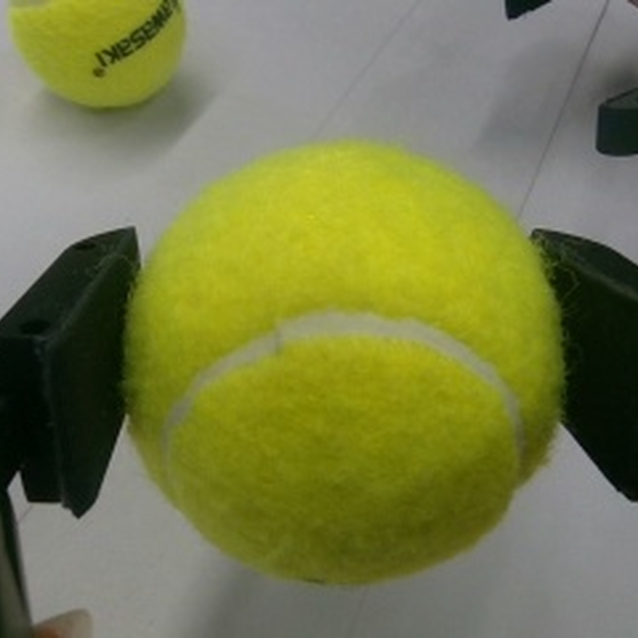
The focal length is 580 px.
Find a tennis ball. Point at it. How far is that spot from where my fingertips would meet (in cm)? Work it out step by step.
Where the fingertips would meet: pixel (320, 293), depth ≈ 10.8 cm
Tennis ball: pixel (344, 384), depth ≈ 7.2 cm
Ahead = object depth - fingertip depth = 7.2 - 10.8 = -3.6 cm
Right of the fingertips ≈ 0.2 cm
Down from the fingertips ≈ 1.3 cm
Total distance = sqrt(ahead^2 + right^2 + down^2) = sqrt((-3.6)^2 + 0.2^2 + 1.3^2) = 3.8 cm
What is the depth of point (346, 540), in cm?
7.9
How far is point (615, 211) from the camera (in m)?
0.244
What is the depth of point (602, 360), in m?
0.091
